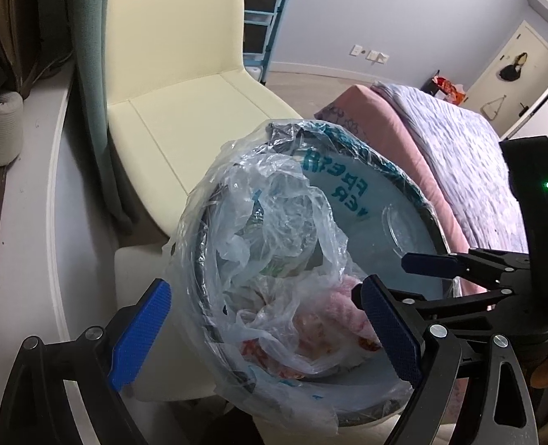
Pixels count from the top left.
Input: How far is the point at [411, 206] from where the picture was taken?
Output: roughly 24.1cm
Input: Is the separation between the point at [408, 72] and the camera under 400cm? Write 1 for yes and 0 for no.
Output: 1
Input: what is distance between the point at [411, 206] and the point at [374, 169]
Output: roughly 5.7cm
Input: How far is the point at [174, 210] from where the picture was taken?
Output: roughly 41.4cm
Input: At what distance from the camera does the point at [374, 169] appear?
Output: roughly 23.9cm
Input: how far between the point at [408, 72] and the point at [442, 64]
Output: roughly 56.5cm
